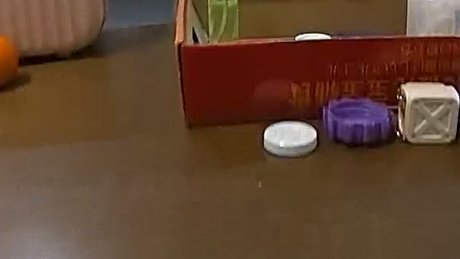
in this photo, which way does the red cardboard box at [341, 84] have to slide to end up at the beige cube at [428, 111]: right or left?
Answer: right
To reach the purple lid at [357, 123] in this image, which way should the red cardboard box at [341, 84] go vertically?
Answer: down
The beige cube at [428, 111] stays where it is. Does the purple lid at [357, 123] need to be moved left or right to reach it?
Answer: right
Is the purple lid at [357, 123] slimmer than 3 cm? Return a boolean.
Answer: false
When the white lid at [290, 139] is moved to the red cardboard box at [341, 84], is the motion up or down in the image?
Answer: up
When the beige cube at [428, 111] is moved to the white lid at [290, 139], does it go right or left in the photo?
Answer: left
